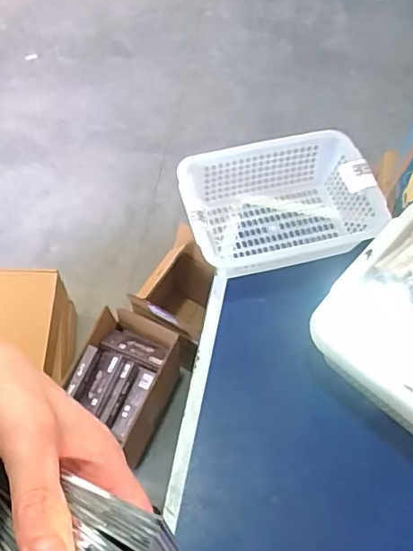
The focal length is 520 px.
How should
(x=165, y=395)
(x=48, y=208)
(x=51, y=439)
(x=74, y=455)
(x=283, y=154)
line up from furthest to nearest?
1. (x=48, y=208)
2. (x=165, y=395)
3. (x=283, y=154)
4. (x=74, y=455)
5. (x=51, y=439)

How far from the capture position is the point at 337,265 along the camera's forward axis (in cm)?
77.9

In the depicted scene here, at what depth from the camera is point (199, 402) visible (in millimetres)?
684

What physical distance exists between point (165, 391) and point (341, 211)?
624 millimetres

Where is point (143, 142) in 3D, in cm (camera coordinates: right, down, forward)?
(-22.6, -47.1, 189.0)

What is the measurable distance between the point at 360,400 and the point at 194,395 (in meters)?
0.22

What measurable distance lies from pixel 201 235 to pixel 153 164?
47.16 inches

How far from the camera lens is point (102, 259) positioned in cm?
167.3

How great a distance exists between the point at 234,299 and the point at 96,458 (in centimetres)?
53.0

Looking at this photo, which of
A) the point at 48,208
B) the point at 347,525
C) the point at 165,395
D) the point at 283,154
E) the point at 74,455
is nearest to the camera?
the point at 74,455

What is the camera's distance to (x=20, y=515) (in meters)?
0.19

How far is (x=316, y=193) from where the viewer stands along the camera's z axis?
0.88 meters

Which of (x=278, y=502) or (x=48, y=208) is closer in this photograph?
(x=278, y=502)

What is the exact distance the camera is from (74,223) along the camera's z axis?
174.6 centimetres

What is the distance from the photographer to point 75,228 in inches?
68.81

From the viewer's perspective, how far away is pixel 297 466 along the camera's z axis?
25.61 inches

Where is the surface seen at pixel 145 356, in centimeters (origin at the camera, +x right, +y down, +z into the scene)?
(-15.0, 20.0, 128.0)

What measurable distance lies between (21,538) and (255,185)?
718 mm

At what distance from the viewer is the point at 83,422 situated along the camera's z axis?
0.791 ft

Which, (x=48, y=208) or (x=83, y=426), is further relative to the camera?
(x=48, y=208)

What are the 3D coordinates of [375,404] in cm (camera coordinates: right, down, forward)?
(21.9, 16.8, 68.0)

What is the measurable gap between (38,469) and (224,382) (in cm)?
51.1

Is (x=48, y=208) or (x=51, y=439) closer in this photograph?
(x=51, y=439)
